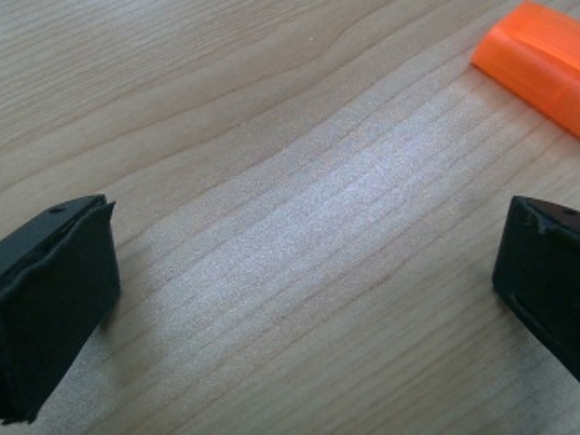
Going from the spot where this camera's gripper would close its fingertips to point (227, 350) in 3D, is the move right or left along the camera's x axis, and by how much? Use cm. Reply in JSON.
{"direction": "left", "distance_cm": 2.2}

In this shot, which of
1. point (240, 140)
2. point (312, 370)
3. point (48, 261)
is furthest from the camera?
point (240, 140)

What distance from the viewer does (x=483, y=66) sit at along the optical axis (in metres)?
0.12

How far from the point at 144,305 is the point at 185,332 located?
1.2 centimetres

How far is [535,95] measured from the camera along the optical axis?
4.56 inches

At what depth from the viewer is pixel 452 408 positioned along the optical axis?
0.09 meters

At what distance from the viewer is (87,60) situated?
0.12m

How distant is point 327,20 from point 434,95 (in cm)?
4.4

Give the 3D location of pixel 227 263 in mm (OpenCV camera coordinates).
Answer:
(-16, 12, 98)

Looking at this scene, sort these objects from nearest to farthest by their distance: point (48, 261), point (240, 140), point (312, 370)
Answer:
point (48, 261) < point (312, 370) < point (240, 140)

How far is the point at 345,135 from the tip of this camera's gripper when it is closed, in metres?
0.03

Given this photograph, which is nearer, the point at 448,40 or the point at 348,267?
the point at 348,267

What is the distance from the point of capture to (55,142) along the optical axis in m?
0.11

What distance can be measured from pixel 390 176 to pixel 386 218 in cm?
1.3

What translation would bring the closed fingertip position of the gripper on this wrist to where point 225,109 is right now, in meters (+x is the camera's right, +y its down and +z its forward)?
(-0.026, -0.034, 0.004)

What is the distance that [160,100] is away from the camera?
0.382ft

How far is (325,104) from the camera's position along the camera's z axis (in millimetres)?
118

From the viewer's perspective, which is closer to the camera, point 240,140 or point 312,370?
point 312,370

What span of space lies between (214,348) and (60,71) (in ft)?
0.32

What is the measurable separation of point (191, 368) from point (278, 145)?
6.2 centimetres

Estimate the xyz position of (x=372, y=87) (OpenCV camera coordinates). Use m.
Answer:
(0.025, -0.040, 0.121)

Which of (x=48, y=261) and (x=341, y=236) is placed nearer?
(x=48, y=261)

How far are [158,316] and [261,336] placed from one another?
0.03 meters

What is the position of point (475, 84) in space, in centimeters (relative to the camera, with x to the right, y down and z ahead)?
(5.8, -4.1, 12.3)

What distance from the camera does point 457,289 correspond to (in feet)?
0.32

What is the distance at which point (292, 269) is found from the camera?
9.8 cm

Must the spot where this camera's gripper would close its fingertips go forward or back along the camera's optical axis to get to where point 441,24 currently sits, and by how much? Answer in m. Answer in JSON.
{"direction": "forward", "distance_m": 0.021}
